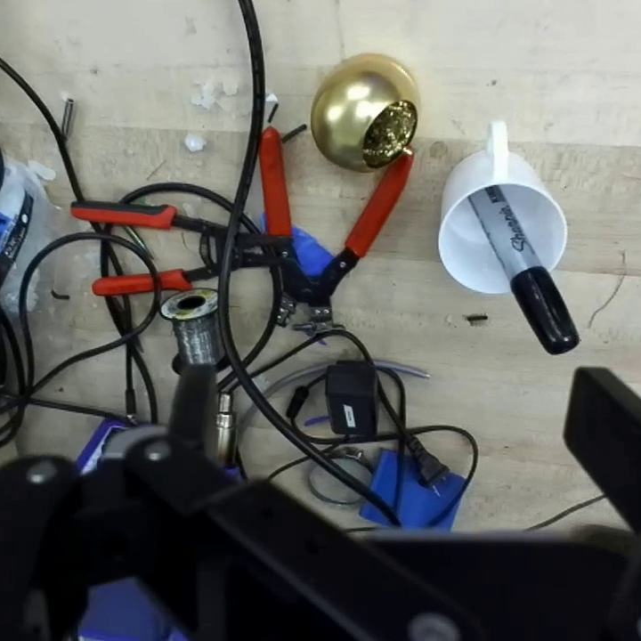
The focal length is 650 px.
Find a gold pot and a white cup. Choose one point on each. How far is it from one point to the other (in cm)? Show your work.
Gold pot: at (364, 108), depth ≈ 38.4 cm
White cup: at (491, 167), depth ≈ 38.7 cm
Difference across the image ≈ 8.3 cm
Depth difference = 38.7 − 38.4 = 0.3 cm
Total distance = √(difference across the image² + depth difference²) = √(8.3² + 0.3²) = 8.3 cm
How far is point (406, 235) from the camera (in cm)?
48.6
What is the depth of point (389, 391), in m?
0.559
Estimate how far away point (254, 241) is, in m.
0.493
